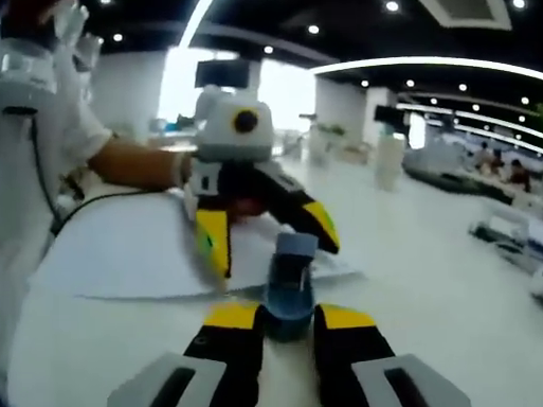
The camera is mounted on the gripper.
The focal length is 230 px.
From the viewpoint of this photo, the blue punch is 11.9 centimetres away.
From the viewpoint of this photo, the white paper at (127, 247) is 17.3 centimetres away.
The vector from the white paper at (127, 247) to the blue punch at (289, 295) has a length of 16.1 centimetres.
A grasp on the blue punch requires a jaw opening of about 2.7 centimetres.
